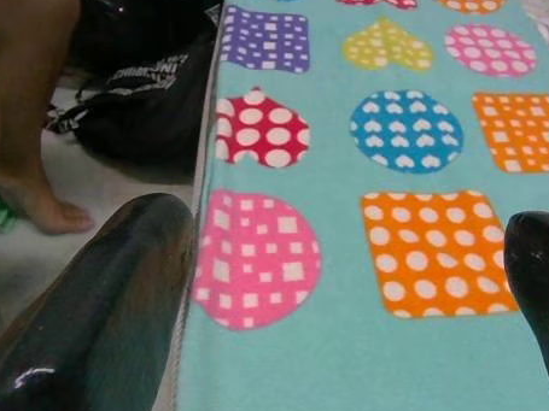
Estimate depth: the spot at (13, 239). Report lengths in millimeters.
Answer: About 954 mm from the camera.
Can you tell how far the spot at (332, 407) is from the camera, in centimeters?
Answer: Estimated at 34.9 cm.
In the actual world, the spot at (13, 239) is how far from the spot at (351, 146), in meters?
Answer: Somewhere around 0.720 m.
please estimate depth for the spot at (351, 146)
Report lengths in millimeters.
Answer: Somewhere near 524 mm.
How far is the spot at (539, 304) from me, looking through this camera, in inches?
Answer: Close to 3.2 in.
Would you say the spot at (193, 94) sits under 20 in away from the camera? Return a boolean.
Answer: false
